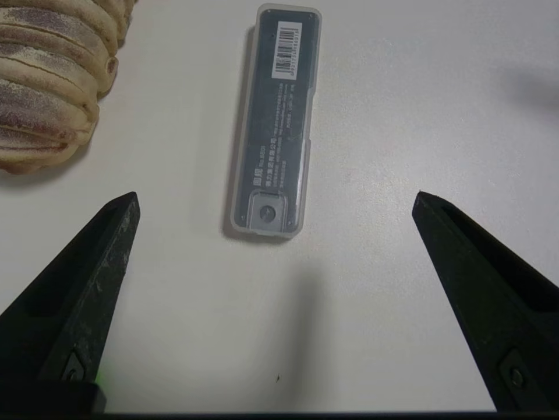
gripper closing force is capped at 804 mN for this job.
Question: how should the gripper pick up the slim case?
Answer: close gently across its narrow sides so the thin plastic doesn't get squashed.

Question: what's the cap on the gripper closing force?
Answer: 804 mN

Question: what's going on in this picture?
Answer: a slim plastic case with a dark insert lies on a white surface between two black gripper fingers, with a ridged brown bread-like item at the upper left.

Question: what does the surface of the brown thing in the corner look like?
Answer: it's ridged, with darker brown patches and lines running along it.

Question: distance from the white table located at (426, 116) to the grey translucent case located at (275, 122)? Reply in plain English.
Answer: The segment joining the white table located at (426, 116) and the grey translucent case located at (275, 122) has a length of 8.5 centimeters.

